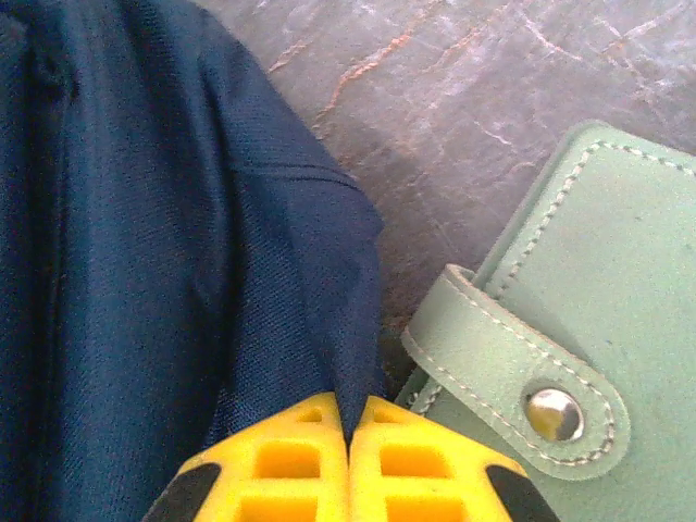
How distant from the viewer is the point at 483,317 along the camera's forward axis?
0.305ft

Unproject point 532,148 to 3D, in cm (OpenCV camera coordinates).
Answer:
(4.4, -2.6, 10.3)

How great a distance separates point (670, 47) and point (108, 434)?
0.515 feet

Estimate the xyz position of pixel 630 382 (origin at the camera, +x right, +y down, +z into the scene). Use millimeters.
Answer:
(56, 25, 85)

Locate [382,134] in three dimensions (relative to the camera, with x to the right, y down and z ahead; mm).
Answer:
(9, -36, 126)

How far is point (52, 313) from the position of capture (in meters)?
0.132

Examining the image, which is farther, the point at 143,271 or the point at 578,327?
the point at 143,271

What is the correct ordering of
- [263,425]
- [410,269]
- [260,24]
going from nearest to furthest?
[263,425]
[410,269]
[260,24]

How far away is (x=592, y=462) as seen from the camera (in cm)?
8.3

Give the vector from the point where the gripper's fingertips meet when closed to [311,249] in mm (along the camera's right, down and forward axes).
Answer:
(-10, -37, 11)

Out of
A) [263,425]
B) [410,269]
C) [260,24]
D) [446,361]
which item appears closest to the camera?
[263,425]

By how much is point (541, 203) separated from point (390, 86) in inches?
2.24

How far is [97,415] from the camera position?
0.106 meters

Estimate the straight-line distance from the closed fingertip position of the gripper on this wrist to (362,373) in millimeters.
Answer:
13

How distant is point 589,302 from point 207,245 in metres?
0.099

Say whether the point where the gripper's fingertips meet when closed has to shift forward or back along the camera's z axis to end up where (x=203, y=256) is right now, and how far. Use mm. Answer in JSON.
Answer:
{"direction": "forward", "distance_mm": 28}

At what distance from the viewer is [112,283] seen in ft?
0.363

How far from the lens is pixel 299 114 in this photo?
0.475ft

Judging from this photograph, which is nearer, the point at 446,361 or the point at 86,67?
the point at 446,361

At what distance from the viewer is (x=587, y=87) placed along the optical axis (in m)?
0.097

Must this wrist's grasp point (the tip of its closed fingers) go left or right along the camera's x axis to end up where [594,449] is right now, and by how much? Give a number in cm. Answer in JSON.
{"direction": "right", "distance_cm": 4.7}

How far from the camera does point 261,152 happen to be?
0.114m

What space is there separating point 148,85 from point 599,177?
12.4cm

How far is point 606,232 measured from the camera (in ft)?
0.295

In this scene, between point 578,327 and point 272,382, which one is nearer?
point 578,327

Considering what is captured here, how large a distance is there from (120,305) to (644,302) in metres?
0.122
